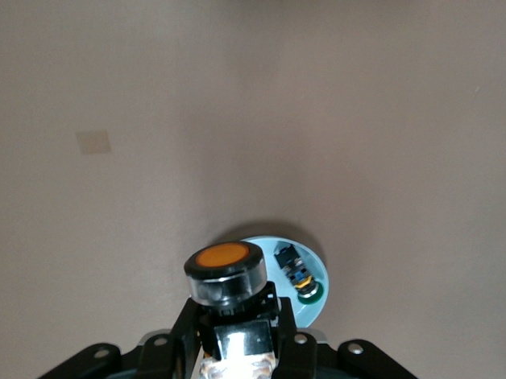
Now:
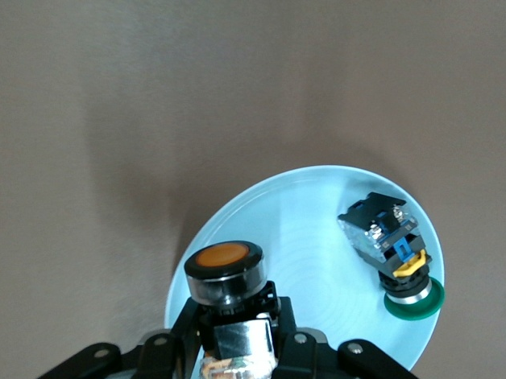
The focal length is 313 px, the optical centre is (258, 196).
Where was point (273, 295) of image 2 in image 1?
on the gripper
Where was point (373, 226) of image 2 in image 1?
[285, 266]
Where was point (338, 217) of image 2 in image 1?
[274, 255]
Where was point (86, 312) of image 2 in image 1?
[154, 292]
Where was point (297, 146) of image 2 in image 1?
[254, 223]
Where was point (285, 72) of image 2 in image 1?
[248, 191]
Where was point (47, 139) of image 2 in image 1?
[138, 224]
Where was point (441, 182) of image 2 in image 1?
[334, 236]
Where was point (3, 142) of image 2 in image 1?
[121, 226]
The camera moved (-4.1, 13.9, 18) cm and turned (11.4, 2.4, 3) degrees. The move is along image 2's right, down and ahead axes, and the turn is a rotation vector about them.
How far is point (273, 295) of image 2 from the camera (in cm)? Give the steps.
Same point in image 1: it moves with the camera, so can't triangulate
Depth by eye ≈ 14.4 cm
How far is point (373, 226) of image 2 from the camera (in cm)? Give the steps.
Same point in image 1: (285, 266)
Lens distortion: small
Corrected for the turn = (285, 266) rotated by (-11.4, -2.4, -3) degrees = (279, 334)
Disparity in y = 334 − 226 = 108 px
Pixels from centre = 334 − 196 = 138 px
Depth = (focal length × move down − pixels from centre × move ahead) / disparity = (313 × 13.9 − 138 × 18) / 108 = (4350.7 − 2484) / 108 = 1866.7 / 108 = 17.3 cm
